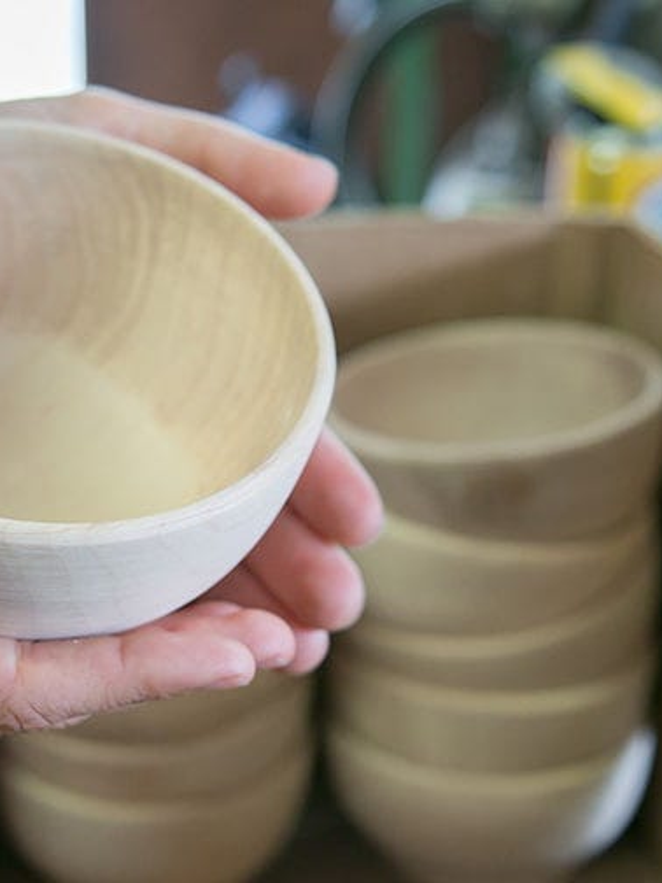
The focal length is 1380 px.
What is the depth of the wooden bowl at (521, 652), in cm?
57.8
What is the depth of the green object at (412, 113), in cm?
134.8
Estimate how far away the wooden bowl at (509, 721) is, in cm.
58.5
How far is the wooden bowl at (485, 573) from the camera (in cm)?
56.1
